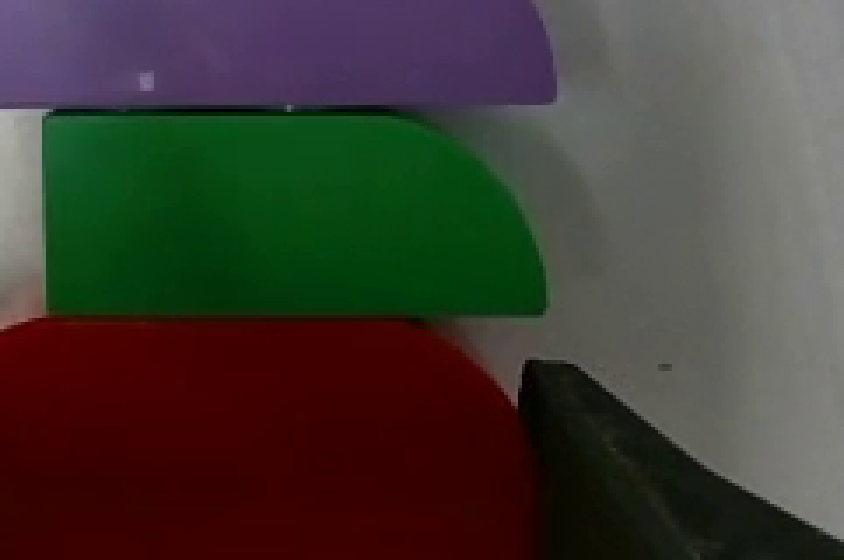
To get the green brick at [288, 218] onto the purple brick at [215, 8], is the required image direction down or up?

up

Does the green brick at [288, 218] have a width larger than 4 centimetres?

no

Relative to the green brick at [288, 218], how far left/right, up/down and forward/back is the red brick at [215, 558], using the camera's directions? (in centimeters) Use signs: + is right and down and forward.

(-1, 3, 0)

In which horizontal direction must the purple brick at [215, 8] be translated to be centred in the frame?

right

